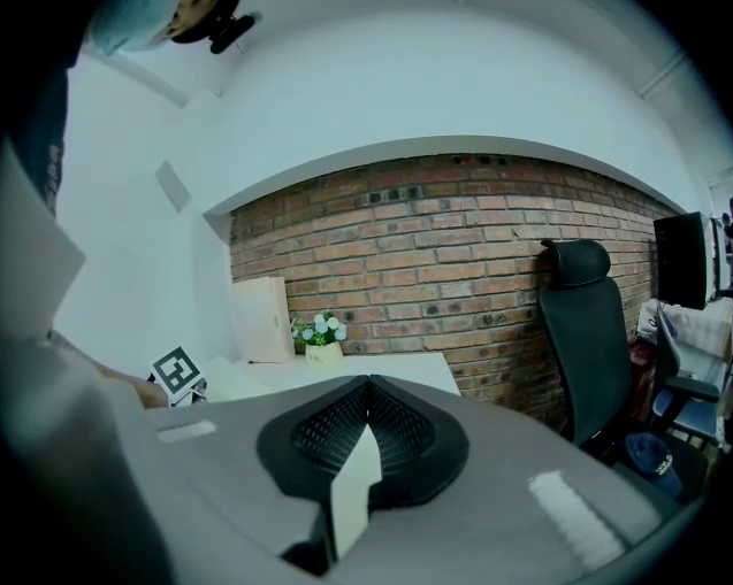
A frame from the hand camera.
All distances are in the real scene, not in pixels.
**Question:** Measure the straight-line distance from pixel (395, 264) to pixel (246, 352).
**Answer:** 26.7 in

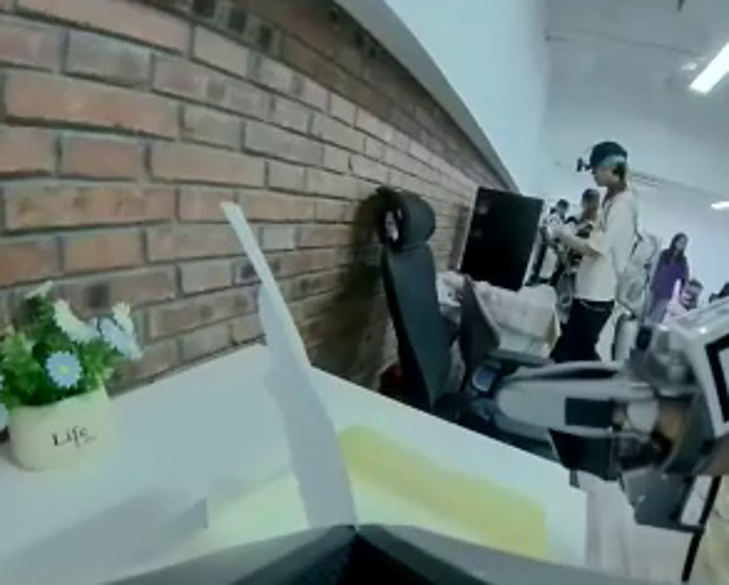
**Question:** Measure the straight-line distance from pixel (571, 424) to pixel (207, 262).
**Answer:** 22.0 in

